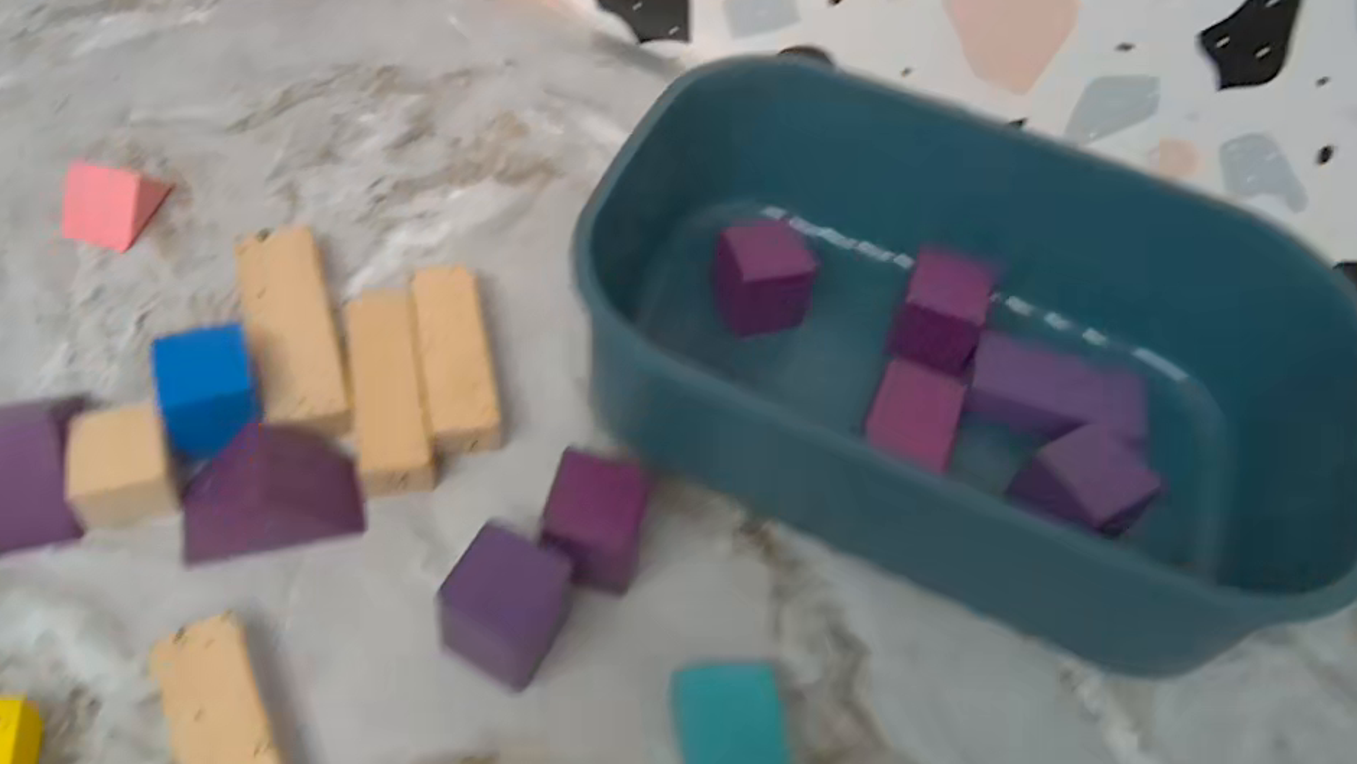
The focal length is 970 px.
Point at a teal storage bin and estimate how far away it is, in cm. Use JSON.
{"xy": [1146, 273], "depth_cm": 36.2}
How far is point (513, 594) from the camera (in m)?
0.28
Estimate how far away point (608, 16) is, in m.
0.52
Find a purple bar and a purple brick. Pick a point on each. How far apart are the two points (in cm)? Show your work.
Purple bar: at (598, 497), depth ≈ 29.7 cm
Purple brick: at (270, 497), depth ≈ 29.6 cm
Difference in the image plane ≈ 10.0 cm
Depth difference = 29.7 - 29.6 = 0.1 cm
Distance = √(difference in the image plane² + depth difference²) = √(10.0² + 0.1²) = 10.0 cm
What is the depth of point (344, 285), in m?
0.38
